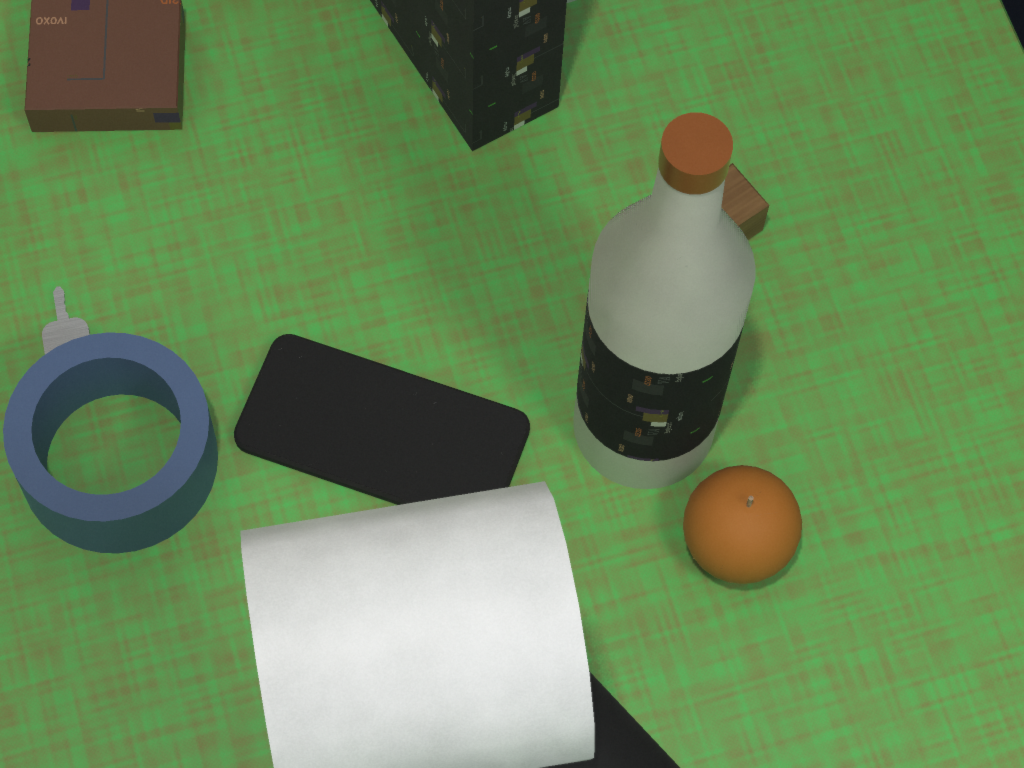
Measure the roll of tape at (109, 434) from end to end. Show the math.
Real span ≈ 11.4 cm
Edges: (64, 343), (162, 540)
Apparent span = √((162 - 64)² + (540 - 343)²) = 220 px
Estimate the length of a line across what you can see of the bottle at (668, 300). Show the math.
Real span ≈ 7.4 cm
Edges: (590, 280), (744, 320)
Apparent span = √((744 - 590)² + (320 - 280)²) = 159 px
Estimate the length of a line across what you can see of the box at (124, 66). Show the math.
Real span ≈ 8.7 cm
Edges: (27, 66), (183, 66)
Apparent span = 183 - 27 = 156 px
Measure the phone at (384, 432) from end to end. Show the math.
Real span ≈ 14.7 cm
Edges: (252, 388), (512, 475)
Apparent span = √((512 - 252)² + (475 - 388)²) = 274 px
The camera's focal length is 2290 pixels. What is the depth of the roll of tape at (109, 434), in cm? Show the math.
Distance = focal length × real span / apparent span = 2290 × 11.4 / 220 = 118.7 cm
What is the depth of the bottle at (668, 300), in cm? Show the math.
Distance = focal length × real span / apparent span = 2290 × 7.4 / 159 = 106.6 cm
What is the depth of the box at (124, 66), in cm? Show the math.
Distance = focal length × real span / apparent span = 2290 × 8.7 / 156 = 127.7 cm
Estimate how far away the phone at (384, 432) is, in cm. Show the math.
Distance = focal length × real span / apparent span = 2290 × 14.7 / 274 = 122.9 cm
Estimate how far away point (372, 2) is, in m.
1.33
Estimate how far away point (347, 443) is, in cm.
121.4
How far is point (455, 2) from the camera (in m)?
1.19
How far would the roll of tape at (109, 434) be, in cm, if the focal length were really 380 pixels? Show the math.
Distance = focal length × real span / apparent span = 380 × 11.4 / 220 = 19.7 cm
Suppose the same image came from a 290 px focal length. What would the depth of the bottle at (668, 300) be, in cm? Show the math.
Distance = focal length × real span / apparent span = 290 × 7.4 / 159 = 13.5 cm
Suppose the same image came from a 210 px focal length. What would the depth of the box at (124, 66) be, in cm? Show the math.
Distance = focal length × real span / apparent span = 210 × 8.7 / 156 = 11.7 cm
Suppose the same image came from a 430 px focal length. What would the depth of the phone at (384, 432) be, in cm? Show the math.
Distance = focal length × real span / apparent span = 430 × 14.7 / 274 = 23.1 cm
